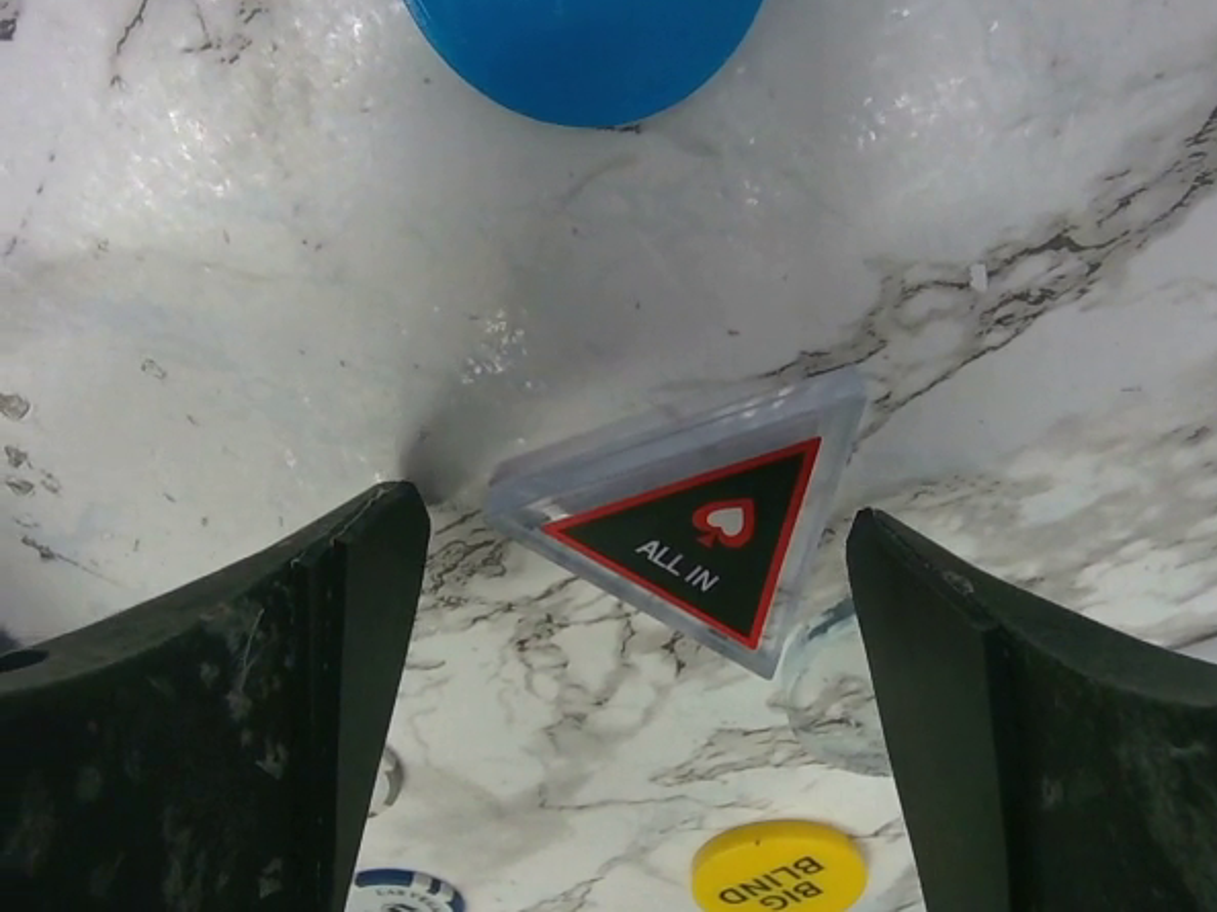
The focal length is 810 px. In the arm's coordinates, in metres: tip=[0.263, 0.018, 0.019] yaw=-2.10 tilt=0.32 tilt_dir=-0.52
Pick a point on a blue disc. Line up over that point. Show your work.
Blue disc: at (576, 25)
Where the gripper would land: (630, 531)
Gap right in the image ≈ -0.004 m
Gap up in the image ≈ 0.084 m
Image right, in the arm's axes = (cos(yaw), sin(yaw)) = (cos(-2.10), sin(-2.10)) = (-0.505, -0.863)
Image up, in the arm's axes = (-sin(yaw), cos(yaw)) = (0.863, -0.505)
Move = gap right × image right + gap up × image up = -0.004 × (-0.505, -0.863) + 0.084 × (0.863, -0.505) = (0.075, -0.039) m
New position = tip + move = (0.263, 0.018) + (0.075, -0.039) = (0.338, -0.021) m
Length of the move = √(0.075² + (-0.039)²) = 0.085 m
Already lined up (within 0.02 m)? 0.085 ≥ 0.02, so no
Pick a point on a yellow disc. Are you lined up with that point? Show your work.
Yellow disc: at (781, 865)
Where the gripper would land: (630, 531)
Gap right in the image ≈ 0.037 m
Gap up in the image ≈ -0.127 m
Image right, in the arm's axes = (cos(yaw), sin(yaw)) = (cos(-2.10), sin(-2.10)) = (-0.505, -0.863)
Image up, in the arm's axes = (-sin(yaw), cos(yaw)) = (0.863, -0.505)
Move = gap right × image right + gap up × image up = 0.037 × (-0.505, -0.863) + (-0.127) × (0.863, -0.505) = (-0.128, 0.032) m
New position = tip + move = (0.263, 0.018) + (-0.128, 0.032) = (0.135, 0.050) m
Length of the move = √((-0.128)² + 0.032²) = 0.132 m
Lined up (within 0.02 m)? 0.132 ≥ 0.02, so no
